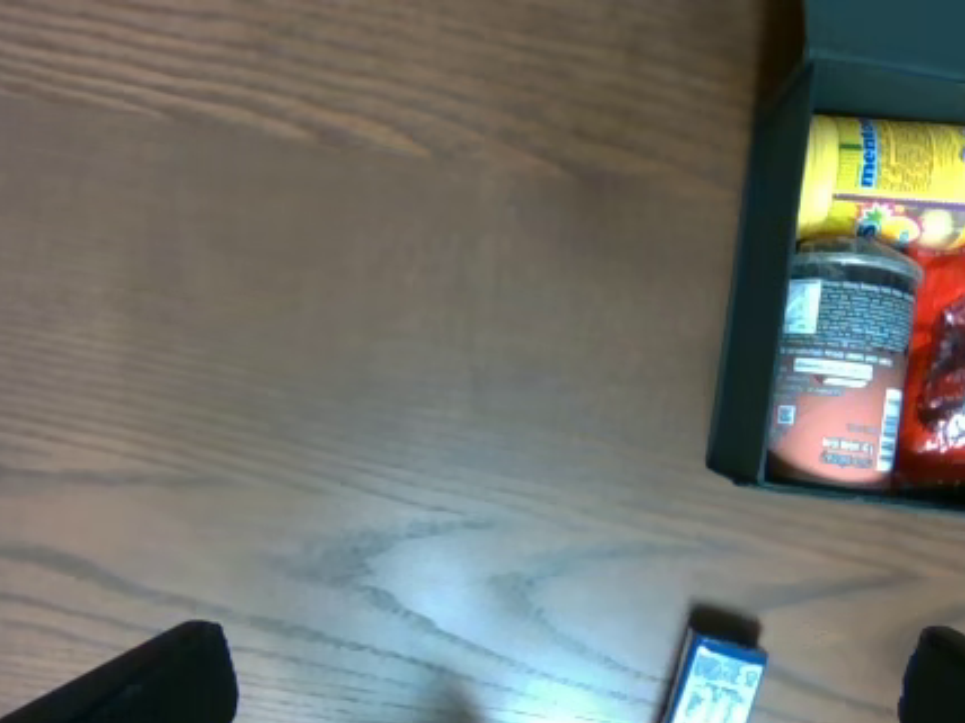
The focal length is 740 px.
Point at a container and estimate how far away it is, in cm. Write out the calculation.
Position in the image: (855, 280)
Edge pixels: (825, 483), (860, 237)
Size in pixels = sqrt((860 - 825)**2 + (483 - 237)**2) = 248 px
Actual size ~ 10.6 cm
Distance = focal length * actual size / size in pixels = 740 * 10.6 / 248 = 31.6 cm
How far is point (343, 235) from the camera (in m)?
0.38
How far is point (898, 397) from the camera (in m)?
0.32
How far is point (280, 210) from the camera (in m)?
0.38
